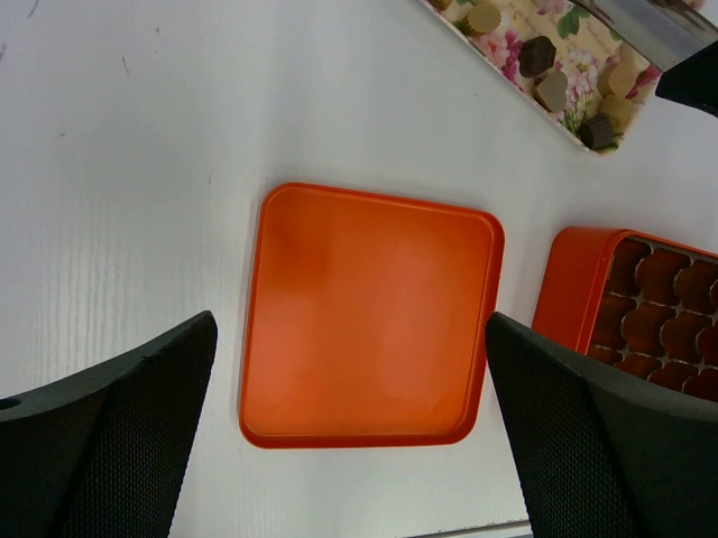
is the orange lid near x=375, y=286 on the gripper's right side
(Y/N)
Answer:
Y
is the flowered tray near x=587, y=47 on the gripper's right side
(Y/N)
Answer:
Y
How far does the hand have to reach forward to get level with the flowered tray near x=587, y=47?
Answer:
27.4 centimetres
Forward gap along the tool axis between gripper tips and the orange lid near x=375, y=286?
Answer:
11.6 centimetres
